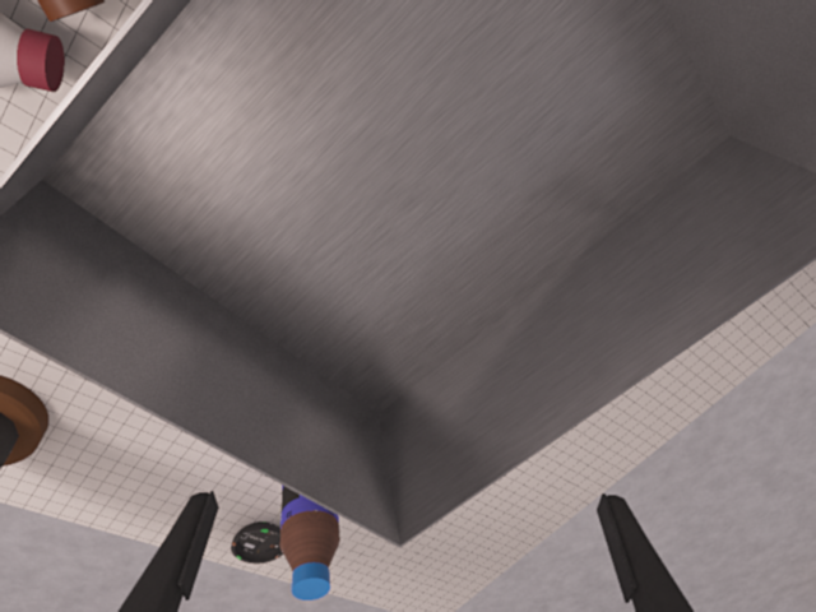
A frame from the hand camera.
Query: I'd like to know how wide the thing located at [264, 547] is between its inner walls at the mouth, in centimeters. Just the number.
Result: 5.0
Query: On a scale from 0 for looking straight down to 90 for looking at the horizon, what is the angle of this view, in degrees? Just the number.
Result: 34
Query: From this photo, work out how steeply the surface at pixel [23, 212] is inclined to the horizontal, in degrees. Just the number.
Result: 90
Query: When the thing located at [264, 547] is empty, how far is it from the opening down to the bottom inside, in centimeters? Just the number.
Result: 1.1
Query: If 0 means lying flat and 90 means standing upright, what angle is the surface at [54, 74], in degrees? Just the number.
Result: 90
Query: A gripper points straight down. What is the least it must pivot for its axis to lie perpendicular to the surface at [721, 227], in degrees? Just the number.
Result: 90
